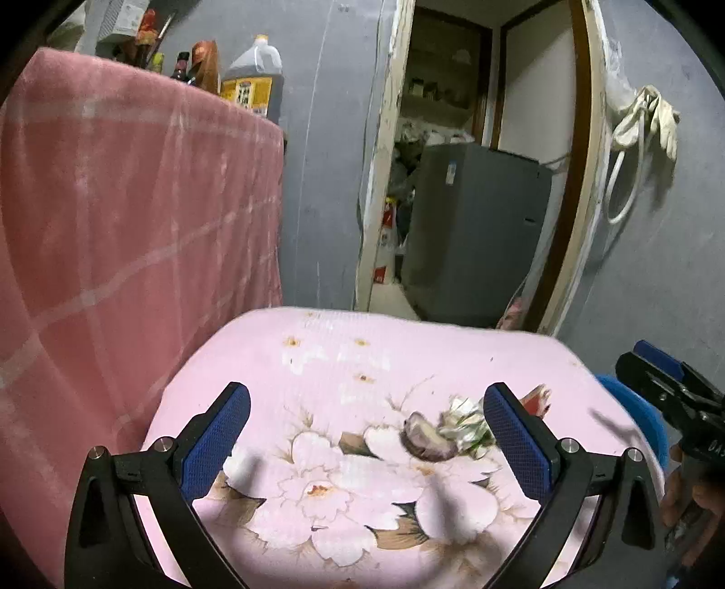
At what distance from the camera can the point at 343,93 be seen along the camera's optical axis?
49.9 centimetres

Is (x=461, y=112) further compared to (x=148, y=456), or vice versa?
(x=461, y=112)

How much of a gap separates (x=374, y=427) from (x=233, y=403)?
0.124m

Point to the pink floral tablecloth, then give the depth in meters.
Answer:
[345, 363], 0.243 meters

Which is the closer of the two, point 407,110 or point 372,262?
point 372,262

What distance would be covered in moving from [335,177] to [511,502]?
0.654 meters

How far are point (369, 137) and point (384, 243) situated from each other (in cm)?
102.0

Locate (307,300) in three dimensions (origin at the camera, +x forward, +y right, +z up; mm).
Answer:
(737, -152, 14)

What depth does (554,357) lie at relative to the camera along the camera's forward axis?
29.1 centimetres

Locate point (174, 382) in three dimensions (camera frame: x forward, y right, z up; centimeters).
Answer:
(19.0, -16.1, -6.5)

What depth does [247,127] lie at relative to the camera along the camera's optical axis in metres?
0.282

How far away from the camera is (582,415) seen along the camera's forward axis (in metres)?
0.197

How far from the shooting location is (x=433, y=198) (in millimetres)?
1197

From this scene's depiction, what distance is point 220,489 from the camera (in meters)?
0.117

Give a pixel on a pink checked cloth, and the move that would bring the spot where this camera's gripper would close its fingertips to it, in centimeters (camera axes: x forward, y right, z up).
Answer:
[136,204], offset (-0.1, -15.2, 10.2)

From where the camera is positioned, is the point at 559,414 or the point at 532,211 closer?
the point at 559,414

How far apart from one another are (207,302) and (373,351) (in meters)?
0.196

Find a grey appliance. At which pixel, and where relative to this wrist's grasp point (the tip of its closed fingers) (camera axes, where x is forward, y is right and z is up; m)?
(471, 227), offset (0.909, 0.437, 0.353)

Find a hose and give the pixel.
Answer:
(641, 142)

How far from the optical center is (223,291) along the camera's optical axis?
326 millimetres

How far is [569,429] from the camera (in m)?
0.184
